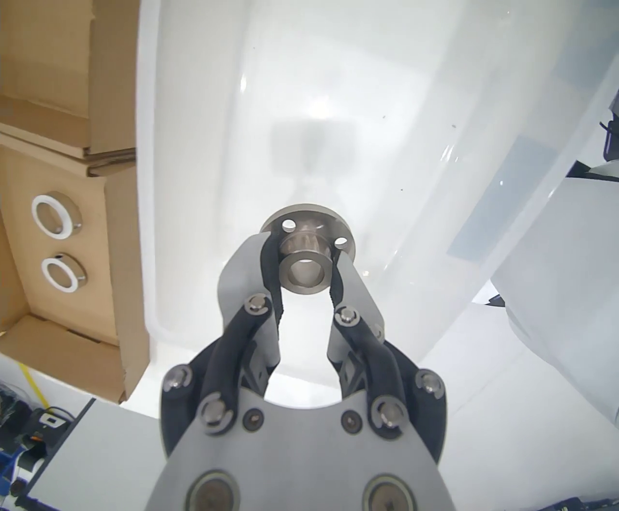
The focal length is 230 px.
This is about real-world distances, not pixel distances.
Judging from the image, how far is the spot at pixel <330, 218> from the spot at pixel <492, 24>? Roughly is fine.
7 in.
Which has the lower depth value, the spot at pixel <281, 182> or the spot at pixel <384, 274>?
The spot at pixel <281, 182>.
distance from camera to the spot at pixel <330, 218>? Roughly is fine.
5 in.
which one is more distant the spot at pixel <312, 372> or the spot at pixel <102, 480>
The spot at pixel <102, 480>.
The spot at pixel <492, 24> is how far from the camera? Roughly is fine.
5 in.
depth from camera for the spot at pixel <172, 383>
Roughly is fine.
3 in.
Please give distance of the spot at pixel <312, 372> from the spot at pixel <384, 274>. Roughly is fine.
7 in.
